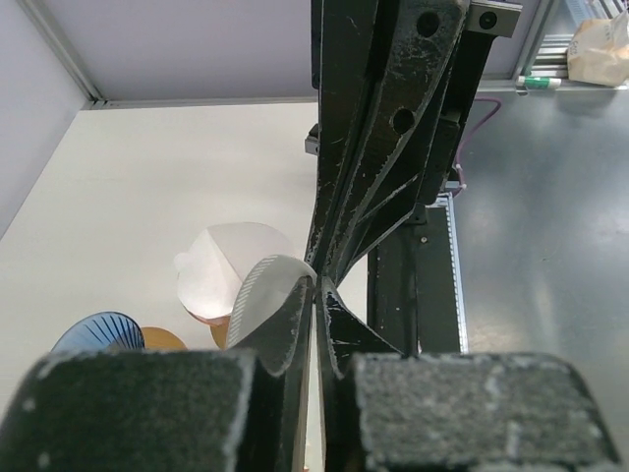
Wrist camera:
Identify whichever of point column 599, row 359 and point column 579, row 146 lies farther from the camera.
point column 579, row 146
For this image, determine the depth of point column 140, row 252.
27.0in
Distance of point column 478, row 226 from the lens?
25.3in
Which is at a greater distance from the camera, point column 238, row 223 or point column 475, row 258?
point column 475, row 258
At what distance from the camera does point column 25, row 155 appear?
31.5in
What distance is there between point column 25, row 155 and point column 238, row 223?
27.3in
